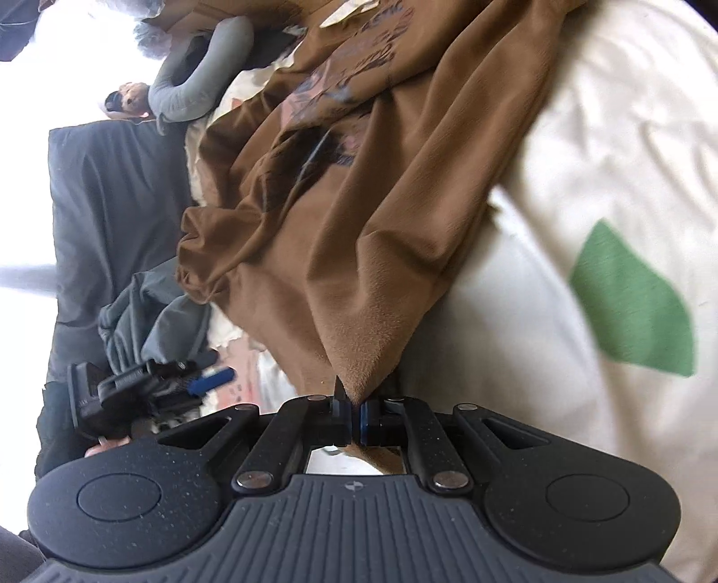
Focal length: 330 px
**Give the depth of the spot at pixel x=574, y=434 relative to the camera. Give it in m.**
0.130

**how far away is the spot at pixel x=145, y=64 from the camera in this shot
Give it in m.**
0.548

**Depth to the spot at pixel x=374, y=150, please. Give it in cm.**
23.4

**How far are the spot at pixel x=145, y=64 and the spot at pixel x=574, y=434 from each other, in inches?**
40.2

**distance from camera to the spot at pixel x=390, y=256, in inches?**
6.1

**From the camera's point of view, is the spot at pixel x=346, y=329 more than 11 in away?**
Nope

